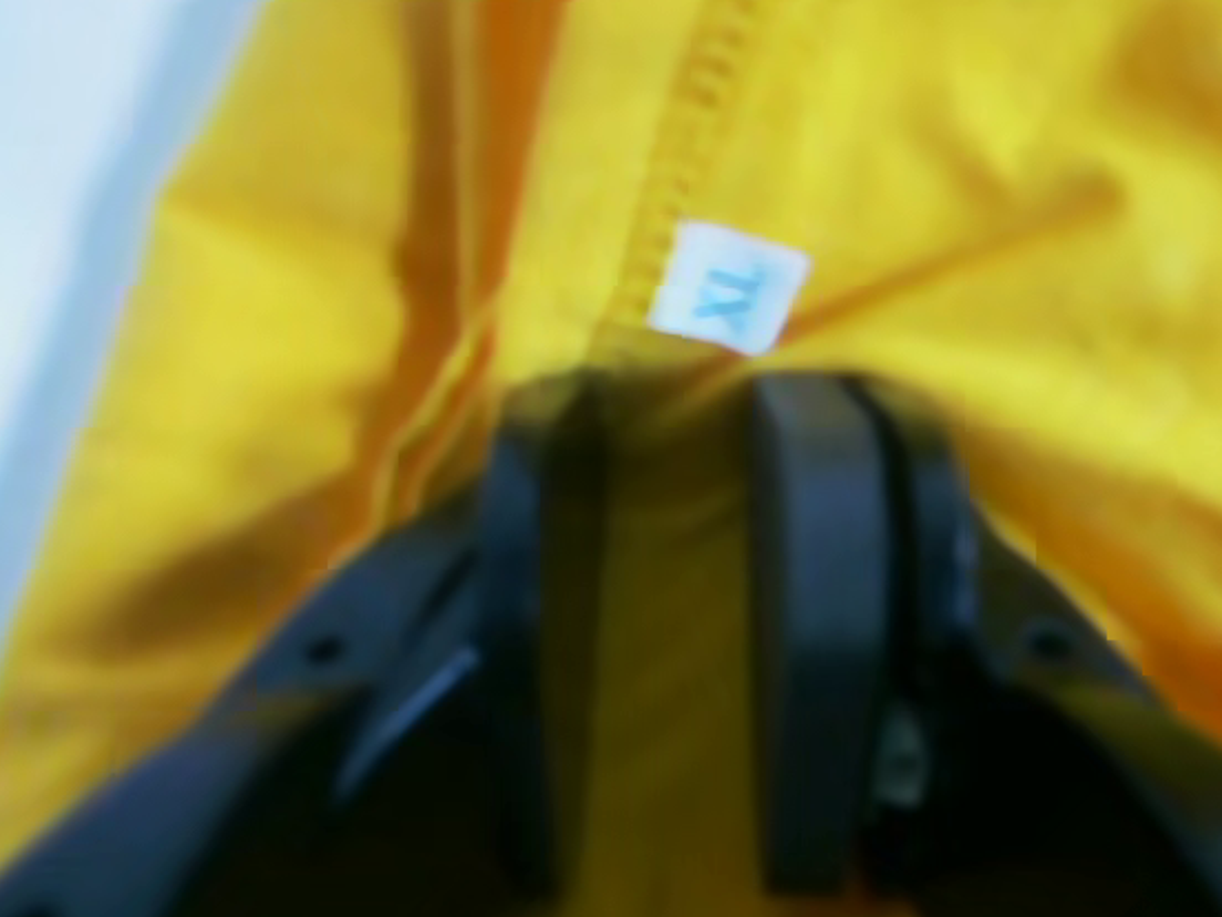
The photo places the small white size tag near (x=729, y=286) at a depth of 0.11 m.
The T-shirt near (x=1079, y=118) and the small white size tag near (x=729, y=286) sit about 0.04 m from each other.
